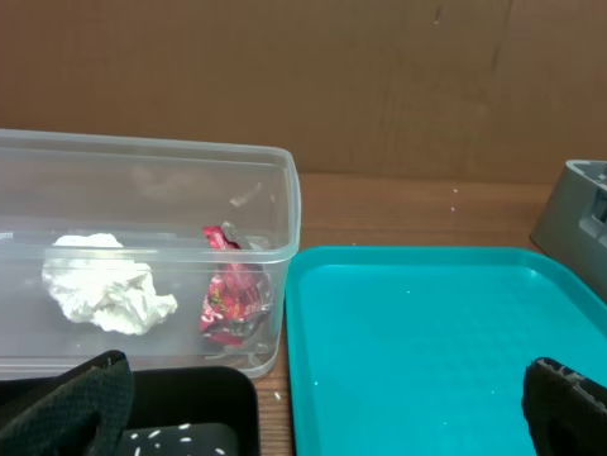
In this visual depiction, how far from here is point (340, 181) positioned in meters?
0.605

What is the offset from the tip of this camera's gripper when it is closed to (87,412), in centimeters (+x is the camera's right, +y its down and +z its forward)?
(-4.7, 0.1, -1.4)

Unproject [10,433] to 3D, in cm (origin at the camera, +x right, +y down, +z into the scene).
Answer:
(-4.3, 3.0, 6.3)

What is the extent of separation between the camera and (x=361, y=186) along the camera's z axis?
59.3 centimetres

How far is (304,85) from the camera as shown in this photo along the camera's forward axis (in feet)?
1.840

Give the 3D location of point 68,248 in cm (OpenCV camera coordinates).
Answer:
(-13.0, 1.2, 23.6)

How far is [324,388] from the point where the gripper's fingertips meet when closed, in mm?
211

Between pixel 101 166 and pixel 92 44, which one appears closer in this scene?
pixel 101 166

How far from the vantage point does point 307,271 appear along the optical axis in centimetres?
40.6

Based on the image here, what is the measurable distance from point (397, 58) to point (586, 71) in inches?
11.25

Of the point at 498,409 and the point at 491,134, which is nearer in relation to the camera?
the point at 498,409

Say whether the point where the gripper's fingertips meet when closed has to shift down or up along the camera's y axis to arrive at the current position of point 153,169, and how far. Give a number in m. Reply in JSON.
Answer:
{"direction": "up", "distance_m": 0.089}

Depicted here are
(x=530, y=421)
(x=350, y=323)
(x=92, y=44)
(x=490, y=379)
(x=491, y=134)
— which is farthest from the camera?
(x=491, y=134)

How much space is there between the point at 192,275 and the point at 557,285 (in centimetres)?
37.2

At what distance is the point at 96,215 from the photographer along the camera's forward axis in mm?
419

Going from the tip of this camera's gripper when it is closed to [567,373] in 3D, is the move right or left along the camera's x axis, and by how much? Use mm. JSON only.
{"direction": "right", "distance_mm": 48}

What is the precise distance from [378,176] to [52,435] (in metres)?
0.594

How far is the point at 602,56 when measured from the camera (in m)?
0.560

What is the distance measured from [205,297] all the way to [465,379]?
0.663 feet

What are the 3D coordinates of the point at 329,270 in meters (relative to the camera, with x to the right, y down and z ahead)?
(0.027, 0.043, 0.413)

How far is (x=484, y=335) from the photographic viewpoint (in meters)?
0.345

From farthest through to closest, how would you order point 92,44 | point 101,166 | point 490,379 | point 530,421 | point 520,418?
point 92,44 → point 101,166 → point 490,379 → point 520,418 → point 530,421

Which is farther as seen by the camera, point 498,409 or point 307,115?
point 307,115

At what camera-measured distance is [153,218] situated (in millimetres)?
422

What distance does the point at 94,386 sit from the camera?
0.083 m

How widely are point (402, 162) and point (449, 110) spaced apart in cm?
10.1

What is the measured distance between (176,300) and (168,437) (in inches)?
3.19
